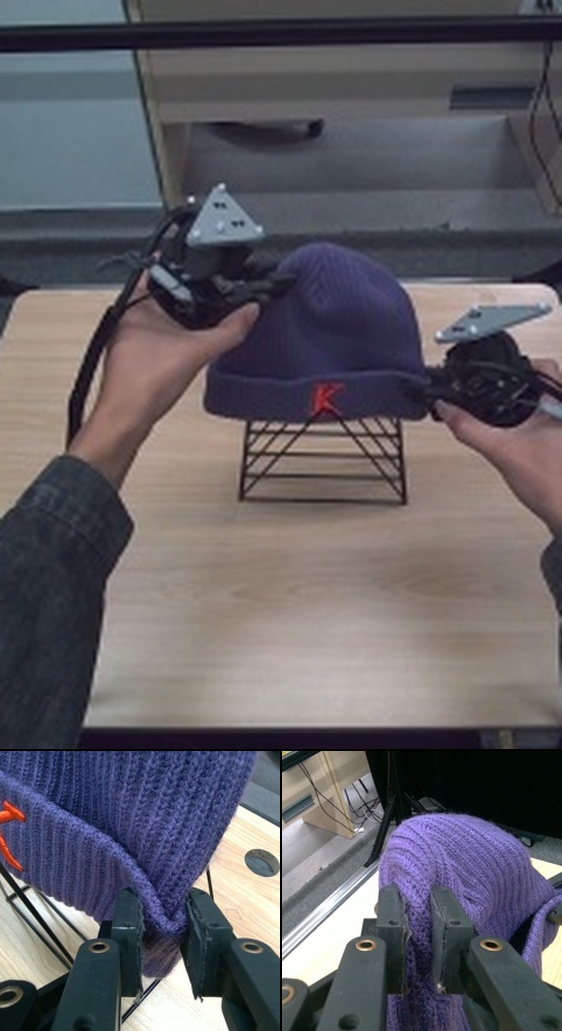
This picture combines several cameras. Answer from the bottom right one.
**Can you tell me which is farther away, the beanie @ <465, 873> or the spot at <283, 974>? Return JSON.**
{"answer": "spot at <283, 974>"}

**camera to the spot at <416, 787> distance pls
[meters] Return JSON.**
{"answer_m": 1.672}

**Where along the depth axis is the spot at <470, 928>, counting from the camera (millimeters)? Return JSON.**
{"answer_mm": 79}

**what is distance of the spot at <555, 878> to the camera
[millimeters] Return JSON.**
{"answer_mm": 236}

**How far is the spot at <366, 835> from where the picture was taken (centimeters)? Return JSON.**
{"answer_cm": 166.5}

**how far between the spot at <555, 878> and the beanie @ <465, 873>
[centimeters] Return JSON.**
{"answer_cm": 14.2}

